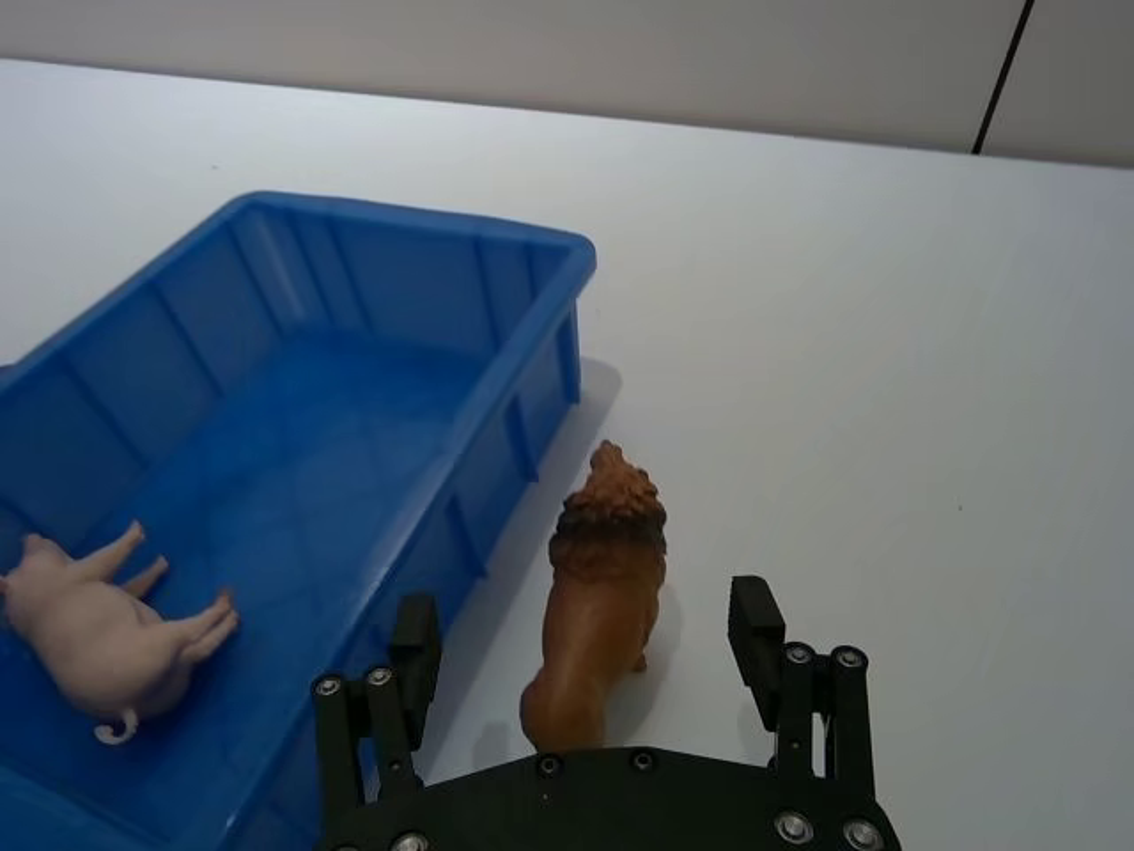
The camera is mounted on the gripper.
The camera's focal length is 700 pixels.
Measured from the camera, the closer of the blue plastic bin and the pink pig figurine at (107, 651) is the pink pig figurine.
